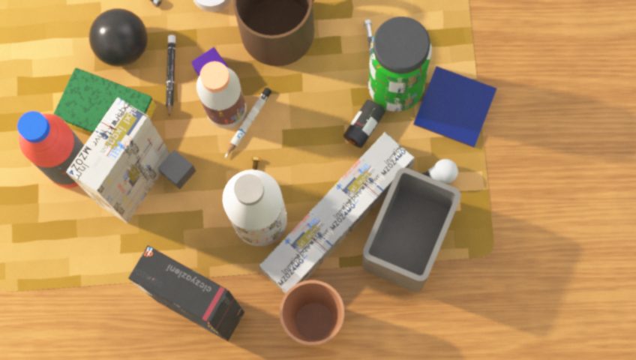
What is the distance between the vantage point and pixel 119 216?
50.88 inches

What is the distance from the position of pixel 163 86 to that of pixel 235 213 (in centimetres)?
23.4

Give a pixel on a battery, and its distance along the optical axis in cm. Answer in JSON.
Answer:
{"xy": [364, 123], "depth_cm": 131.5}

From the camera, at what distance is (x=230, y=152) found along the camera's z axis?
133.8cm

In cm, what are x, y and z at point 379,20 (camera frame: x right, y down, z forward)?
(7.2, -18.6, 137.0)

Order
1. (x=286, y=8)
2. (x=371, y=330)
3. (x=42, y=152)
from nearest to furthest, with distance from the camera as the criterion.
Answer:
(x=42, y=152), (x=371, y=330), (x=286, y=8)

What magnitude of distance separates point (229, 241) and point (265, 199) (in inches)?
5.65

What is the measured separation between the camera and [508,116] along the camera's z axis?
1.340 metres

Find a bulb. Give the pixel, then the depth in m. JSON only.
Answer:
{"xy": [443, 171], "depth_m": 1.299}

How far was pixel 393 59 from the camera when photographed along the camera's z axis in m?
1.204

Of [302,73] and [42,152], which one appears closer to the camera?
[42,152]

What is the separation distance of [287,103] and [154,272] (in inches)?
12.17

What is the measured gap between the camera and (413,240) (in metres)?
1.306

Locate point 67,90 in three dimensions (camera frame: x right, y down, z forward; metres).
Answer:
(-0.283, -0.101, 1.324)

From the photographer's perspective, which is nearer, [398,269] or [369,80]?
[398,269]

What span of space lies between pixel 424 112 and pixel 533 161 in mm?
136

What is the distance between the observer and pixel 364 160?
129.3 centimetres

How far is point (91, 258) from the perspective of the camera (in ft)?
4.309

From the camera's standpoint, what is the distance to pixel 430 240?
4.283 feet
